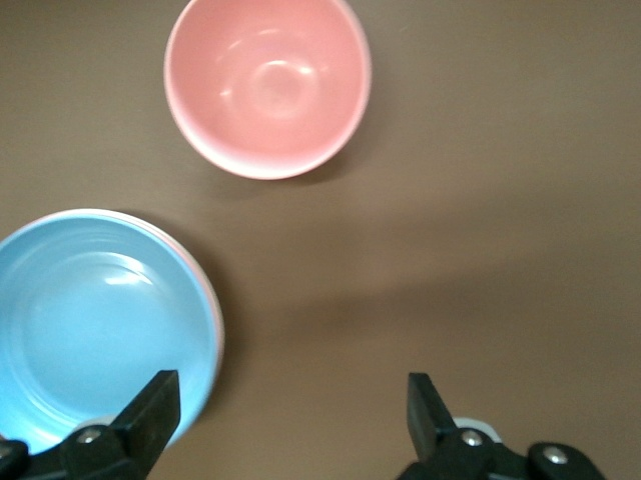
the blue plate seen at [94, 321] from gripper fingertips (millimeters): 245
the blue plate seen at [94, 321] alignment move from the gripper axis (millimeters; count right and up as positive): (-181, -27)
